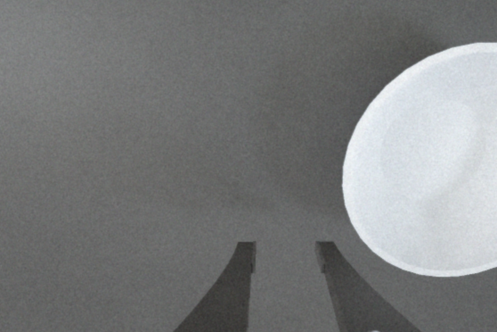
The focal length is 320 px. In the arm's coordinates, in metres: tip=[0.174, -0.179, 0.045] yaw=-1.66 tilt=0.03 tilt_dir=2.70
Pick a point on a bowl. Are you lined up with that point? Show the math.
Bowl: at (459, 161)
Spot straight below the gripper: (283, 220)
Gap right in the image ≈ 0.079 m
Gap up in the image ≈ 0.033 m
Image right, in the arm's axes = (cos(yaw), sin(yaw)) = (cos(-1.66), sin(-1.66)) = (-0.089, -0.996)
Image up, in the arm's axes = (-sin(yaw), cos(yaw)) = (0.996, -0.089)
Move = gap right × image right + gap up × image up = 0.079 × (-0.089, -0.996) + 0.033 × (0.996, -0.089) = (0.026, -0.082) m
New position = tip + move = (0.174, -0.179) + (0.026, -0.082) = (0.200, -0.261) m
Length of the move = √(0.026² + (-0.082)²) = 0.086 m
Lined up (within 0.02 m)? 0.086 ≥ 0.02, so no
